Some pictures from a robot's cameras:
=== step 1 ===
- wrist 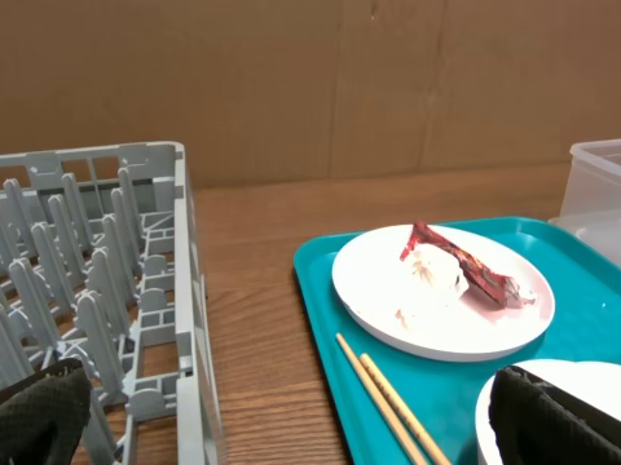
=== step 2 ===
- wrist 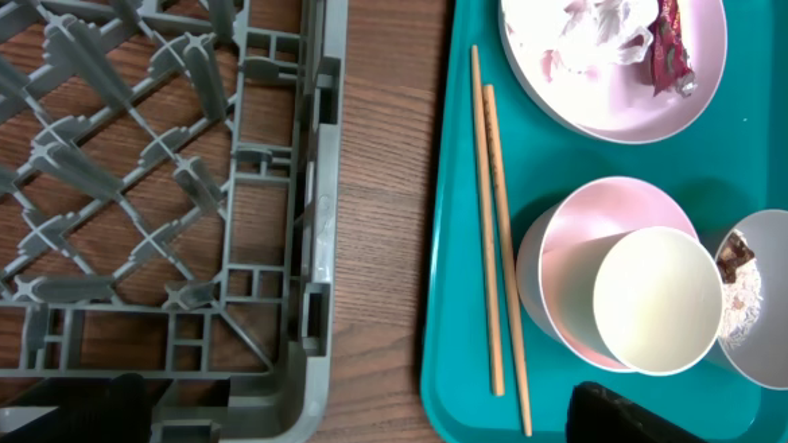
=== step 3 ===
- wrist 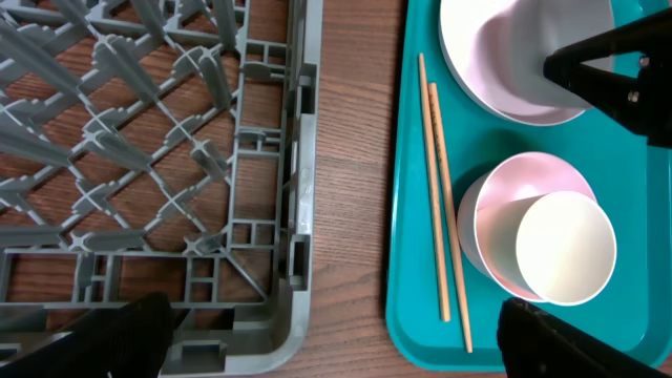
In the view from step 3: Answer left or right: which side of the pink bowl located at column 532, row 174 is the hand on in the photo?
left
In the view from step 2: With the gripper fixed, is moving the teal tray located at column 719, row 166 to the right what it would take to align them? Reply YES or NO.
NO
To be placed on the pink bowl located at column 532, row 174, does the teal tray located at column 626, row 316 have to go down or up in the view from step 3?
up
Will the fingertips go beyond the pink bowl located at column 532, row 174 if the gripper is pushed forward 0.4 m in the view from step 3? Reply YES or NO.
YES
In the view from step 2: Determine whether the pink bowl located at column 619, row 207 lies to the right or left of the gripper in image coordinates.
right
